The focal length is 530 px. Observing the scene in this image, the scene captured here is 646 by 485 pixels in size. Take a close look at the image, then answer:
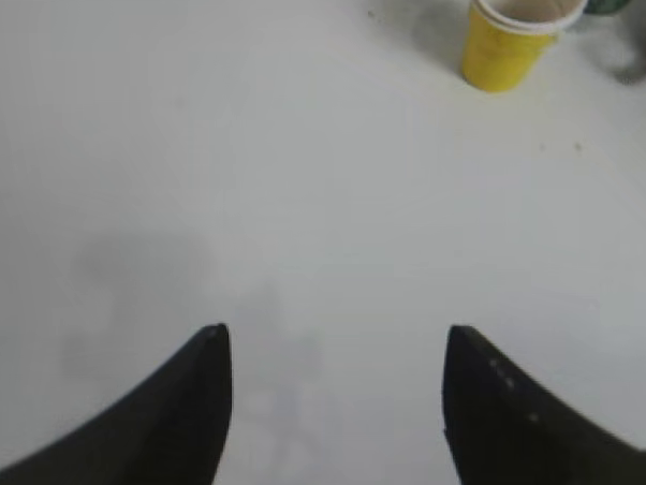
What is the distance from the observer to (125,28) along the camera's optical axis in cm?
41.9

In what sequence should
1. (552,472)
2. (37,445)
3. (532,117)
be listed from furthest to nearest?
1. (532,117)
2. (37,445)
3. (552,472)

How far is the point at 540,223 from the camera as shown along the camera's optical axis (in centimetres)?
35.8

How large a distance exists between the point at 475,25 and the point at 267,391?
0.891 feet

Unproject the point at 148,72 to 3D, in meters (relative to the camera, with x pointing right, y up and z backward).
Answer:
(-0.134, 0.131, -0.404)

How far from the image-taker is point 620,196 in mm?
365

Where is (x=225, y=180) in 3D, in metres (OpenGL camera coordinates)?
(-0.068, 0.044, -0.371)

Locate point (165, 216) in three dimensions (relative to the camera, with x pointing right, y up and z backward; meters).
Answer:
(-0.107, 0.018, -0.361)

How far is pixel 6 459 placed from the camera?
308mm

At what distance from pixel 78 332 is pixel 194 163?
0.439 feet

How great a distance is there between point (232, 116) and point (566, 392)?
288 millimetres

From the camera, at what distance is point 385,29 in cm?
42.1

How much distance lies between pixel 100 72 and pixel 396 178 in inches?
9.47

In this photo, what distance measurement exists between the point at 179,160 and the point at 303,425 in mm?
199

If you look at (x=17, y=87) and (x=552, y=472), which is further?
(x=17, y=87)

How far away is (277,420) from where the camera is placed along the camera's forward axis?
314mm

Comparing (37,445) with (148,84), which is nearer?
(37,445)

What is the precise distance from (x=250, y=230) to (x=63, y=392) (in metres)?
0.147

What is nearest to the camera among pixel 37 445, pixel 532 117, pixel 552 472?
pixel 552 472

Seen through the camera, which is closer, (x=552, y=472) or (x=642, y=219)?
(x=552, y=472)

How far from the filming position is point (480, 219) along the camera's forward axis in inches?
14.15

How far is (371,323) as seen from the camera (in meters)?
0.334

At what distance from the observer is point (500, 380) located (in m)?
0.092
